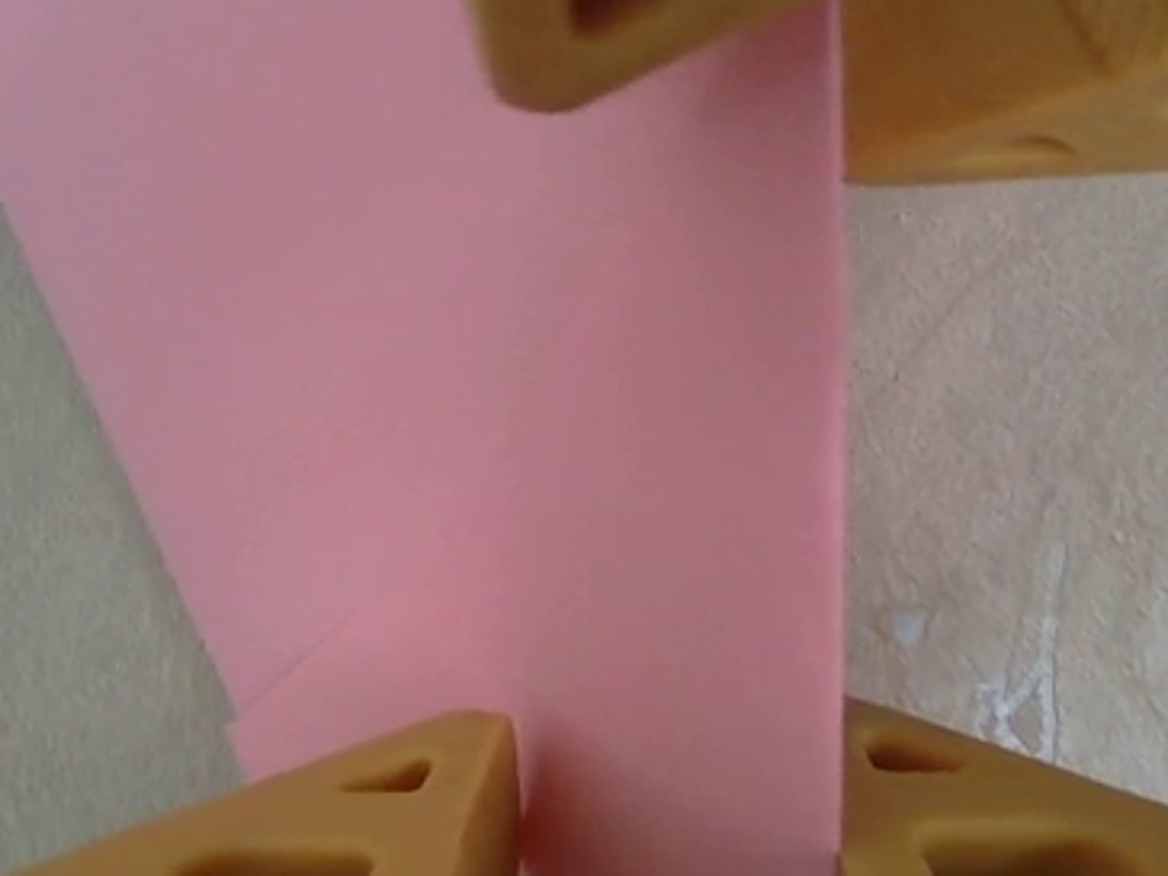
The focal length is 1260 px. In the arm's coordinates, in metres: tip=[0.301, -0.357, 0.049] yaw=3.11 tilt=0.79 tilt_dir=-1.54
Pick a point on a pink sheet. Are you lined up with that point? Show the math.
Pink sheet: at (466, 383)
Where the gripper would land if it went straight down: (639, 753)
Error right in the picture ≈ -0.015 m
Error up in the picture ≈ 0.029 m
Picture right, in the arm's axes = (cos(yaw), sin(yaw)) = (cos(3.11), sin(3.11)) = (-1.000, 0.032)
Picture up, in the arm's axes = (-sin(yaw), cos(yaw)) = (-0.032, -1.000)
Move = error right * picture right + error up * picture up = -0.015 * (-1.000, 0.032) + 0.029 * (-0.032, -1.000) = (0.014, -0.029) m
Goal = tip + move = (0.301, -0.357) + (0.014, -0.029) = (0.315, -0.386) m
Distance to move = sqrt(0.014^2 + (-0.029)^2) = 0.032 m
Lined up (within 0.02 m)? 0.032 >= 0.02, so no
